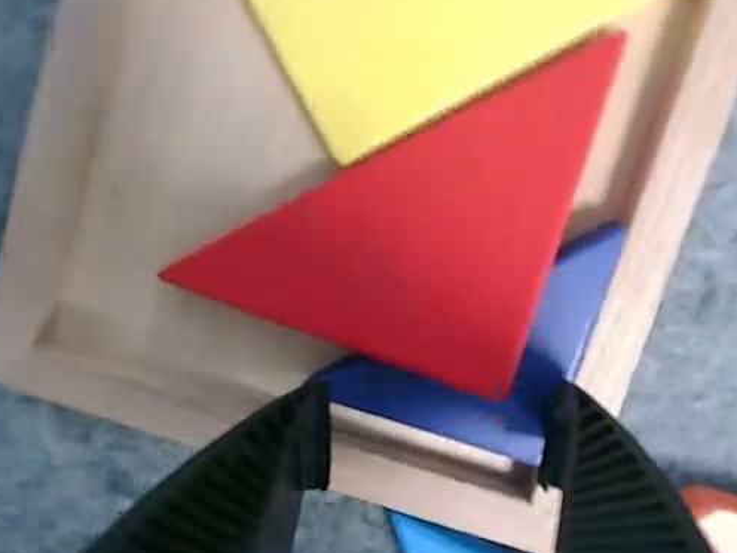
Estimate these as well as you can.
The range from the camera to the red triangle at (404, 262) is 11.8cm.
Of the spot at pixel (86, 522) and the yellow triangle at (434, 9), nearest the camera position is the yellow triangle at (434, 9).
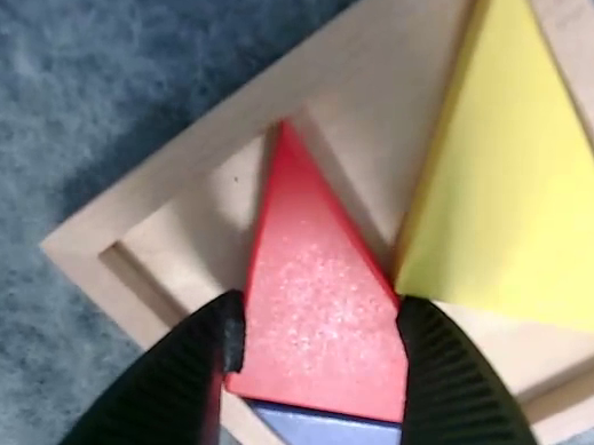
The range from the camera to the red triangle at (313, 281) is 11.6cm.
